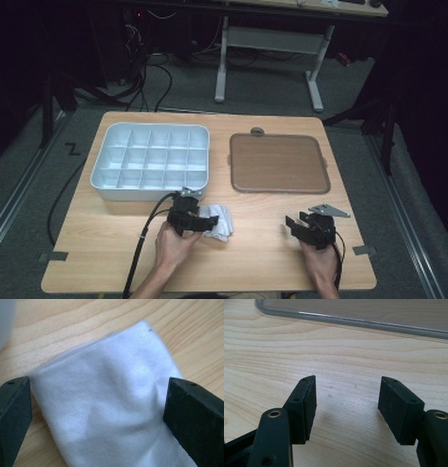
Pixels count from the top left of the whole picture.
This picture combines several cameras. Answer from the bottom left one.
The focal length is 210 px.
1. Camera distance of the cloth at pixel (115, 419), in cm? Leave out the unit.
13.9
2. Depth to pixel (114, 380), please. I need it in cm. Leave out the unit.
15.2
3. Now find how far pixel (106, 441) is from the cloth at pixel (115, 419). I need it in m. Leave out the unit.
0.015
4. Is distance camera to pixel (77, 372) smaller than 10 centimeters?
No.
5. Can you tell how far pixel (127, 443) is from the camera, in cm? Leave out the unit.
13.8
